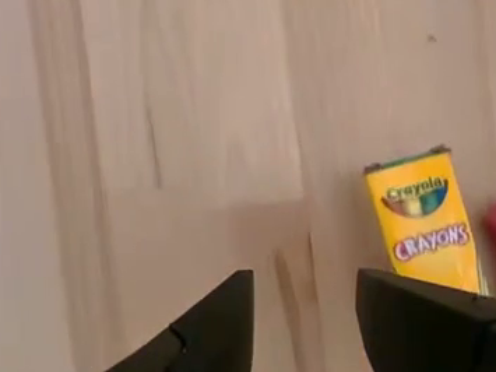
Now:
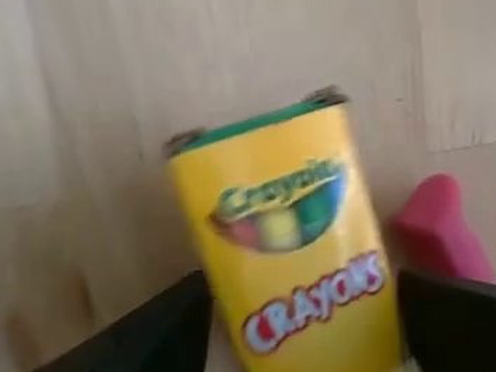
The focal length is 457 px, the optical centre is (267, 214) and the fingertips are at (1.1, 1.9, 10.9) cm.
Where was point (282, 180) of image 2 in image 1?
[415, 185]
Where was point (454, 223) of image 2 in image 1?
out of view
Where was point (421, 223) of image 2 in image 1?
out of view
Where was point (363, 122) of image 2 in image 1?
[460, 162]
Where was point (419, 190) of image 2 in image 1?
out of view
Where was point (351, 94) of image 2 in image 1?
[452, 147]
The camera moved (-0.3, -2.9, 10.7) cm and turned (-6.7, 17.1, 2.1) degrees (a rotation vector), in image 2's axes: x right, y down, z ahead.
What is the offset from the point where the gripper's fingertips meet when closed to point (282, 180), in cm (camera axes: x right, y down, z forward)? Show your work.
In image 1: (415, 185)
Lens distortion: small
With the camera's turn undone = (415, 185) rotated by (6.7, -17.1, -2.1) degrees = (273, 130)
Shift in y = 130 - 180 = -50 px
Pixels from centre = 130 - 214 = -84 px
Depth = (focal length * move down - pixels from centre * move ahead) / shift = (457 * (-2.9) - (-84) * 10.7) / (-50) = (-1325.3 - (-898.8)) / (-50) = -426.5 / (-50) = 8.5 cm
Right of the camera = (x - centre x) * depth / focal length = (282 - 267) * 8.5 / 457 = 0.3 cm
Down from the camera = (y - centre y) * depth / focal length = (180 - 214) * 8.5 / 457 = -0.6 cm
Offset = (right, down, depth) - fingertips = (0.3, -0.6, 8.5) - (1.1, 1.9, 10.9) = (-0.8, -2.5, -2.4) cm
Is that point where the fingertips would close? no
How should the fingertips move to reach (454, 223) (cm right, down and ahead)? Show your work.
In image 1: out of view, so can't triangulate
Depth by eye ≈ 11.7 cm
Right of the camera = (x - centre x) * depth / focal length = (454 - 267) * 11.7 / 457 = 4.8 cm
Down from the camera = (y - centre y) * depth / focal length = (223 - 214) * 11.7 / 457 = 0.2 cm
Offset = (right, down, depth) - fingertips = (4.8, 0.2, 11.7) - (1.1, 1.9, 10.9) = (3.7, -1.7, 0.8) cm
Is that point where the fingertips would close? maybe
